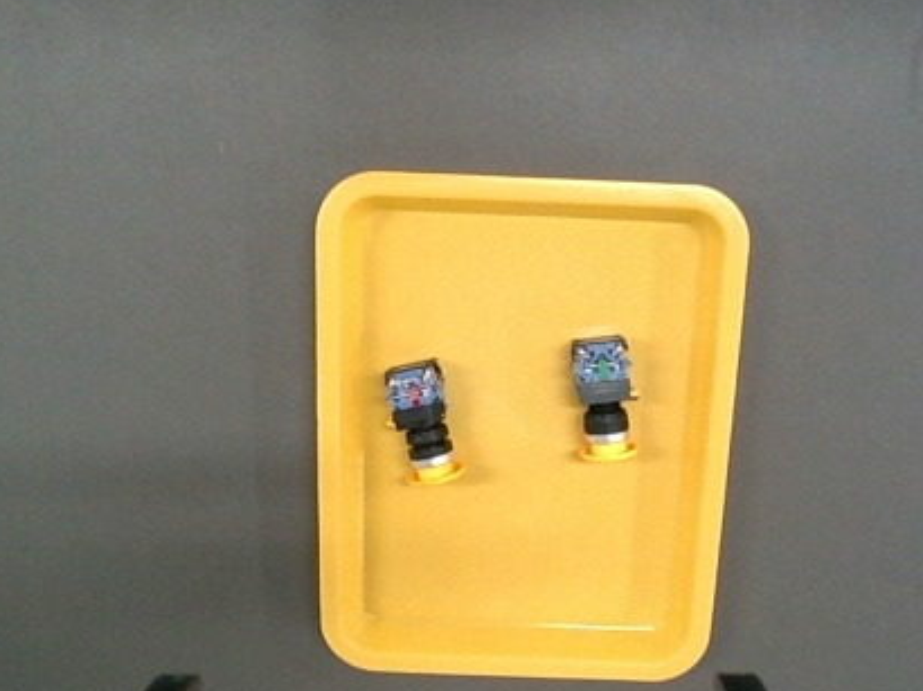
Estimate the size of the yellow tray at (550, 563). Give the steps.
True span: about 33.0 cm
Edge pixels: (514, 673), (535, 181)
Span in the image = sqrt((535 - 514)^2 + (673 - 181)^2) = 492 px
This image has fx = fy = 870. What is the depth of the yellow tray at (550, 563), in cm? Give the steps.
Depth = focal length * true span / span in the image = 870 * 33.0 / 492 = 58.4 cm
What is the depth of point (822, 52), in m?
0.529
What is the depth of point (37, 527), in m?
0.608
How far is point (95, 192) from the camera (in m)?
0.555
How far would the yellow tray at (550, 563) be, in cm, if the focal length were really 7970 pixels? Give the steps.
Depth = focal length * true span / span in the image = 7970 * 33.0 / 492 = 534.6 cm
